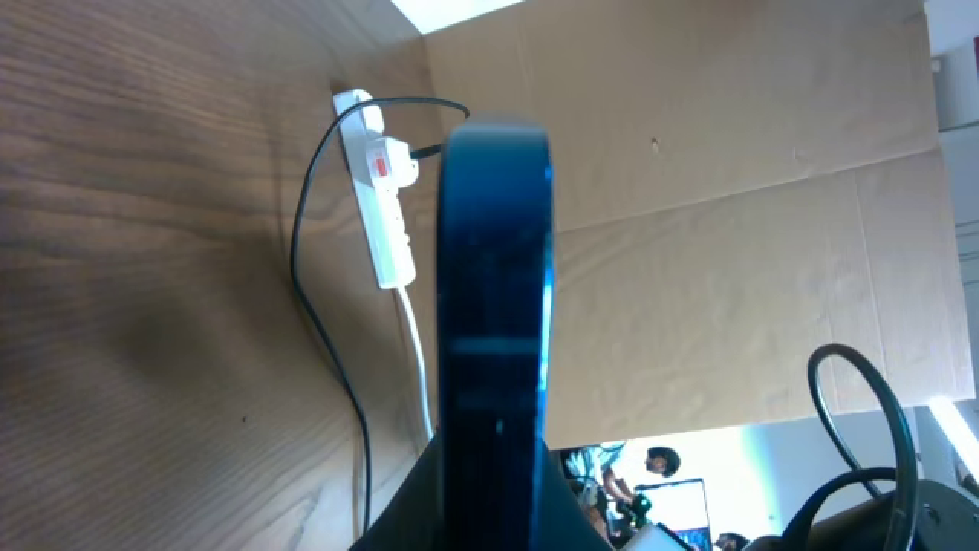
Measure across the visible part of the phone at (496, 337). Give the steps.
Physical span ≈ 1.2 cm
Edges: (438, 337), (548, 337)
Span in pixels = 548 − 438 = 110 px
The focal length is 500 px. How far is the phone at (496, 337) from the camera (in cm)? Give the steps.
Distance = focal length × physical span / span in pixels = 500 × 1.2 / 110 = 5.5 cm
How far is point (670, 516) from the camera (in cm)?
269.0
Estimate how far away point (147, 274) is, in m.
0.26
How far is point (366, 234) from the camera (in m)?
0.52
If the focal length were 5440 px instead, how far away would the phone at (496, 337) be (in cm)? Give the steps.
Distance = focal length × physical span / span in pixels = 5440 × 1.2 / 110 = 59.3 cm
